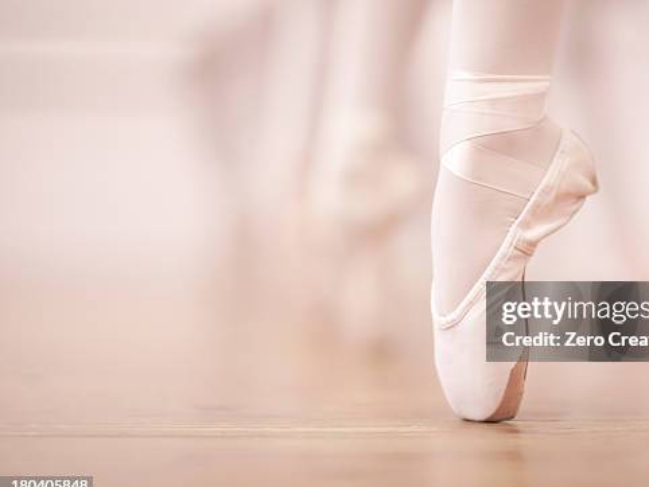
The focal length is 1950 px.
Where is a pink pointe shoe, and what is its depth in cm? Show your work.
Pixel: (509, 258)
Edge pixels: (469, 417), (539, 92)
Size in the image = √((539 - 469)² + (417 - 92)²) = 332 px
Real size ≈ 24.0 cm
Distance from the camera = focal length × real size / size in the image = 1950 × 24.0 / 332 = 141.0 cm
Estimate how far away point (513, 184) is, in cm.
139.2
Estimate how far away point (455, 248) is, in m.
1.394
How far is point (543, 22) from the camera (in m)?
1.376
